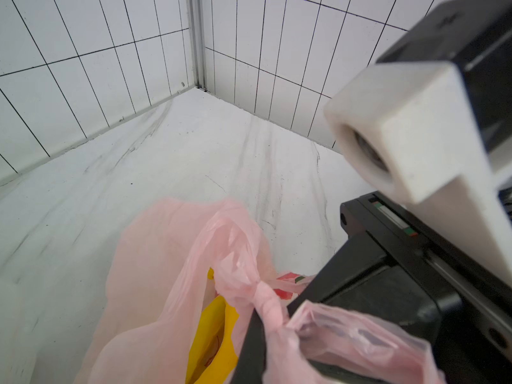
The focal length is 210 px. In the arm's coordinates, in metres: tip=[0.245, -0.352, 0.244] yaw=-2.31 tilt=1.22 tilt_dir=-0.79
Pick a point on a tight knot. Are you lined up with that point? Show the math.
Tight knot: pixel (262, 292)
Spot straight below the gripper: (260, 314)
Error right in the image ≈ 0.000 m
Error up in the image ≈ 0.006 m
Image right, in the arm's axes = (cos(yaw), sin(yaw)) = (cos(-2.31), sin(-2.31)) = (-0.674, -0.739)
Image up, in the arm's axes = (-sin(yaw), cos(yaw)) = (0.739, -0.674)
Move = error right * image right + error up * image up = 0.000 * (-0.674, -0.739) + 0.006 * (0.739, -0.674) = (0.004, -0.004) m
Target = tip + move = (0.245, -0.352) + (0.004, -0.004) = (0.249, -0.356) m
Length of the move = sqrt(0.004^2 + (-0.004)^2) = 0.006 m
Lined up (within 0.02 m)? 0.006 < 0.02, so yes
